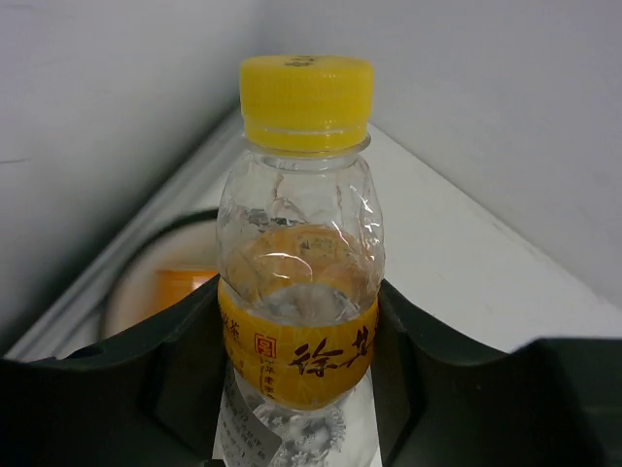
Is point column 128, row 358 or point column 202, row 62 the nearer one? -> Point column 128, row 358
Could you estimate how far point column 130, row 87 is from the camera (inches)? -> Approx. 17.6in
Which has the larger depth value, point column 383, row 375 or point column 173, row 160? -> Point column 173, row 160
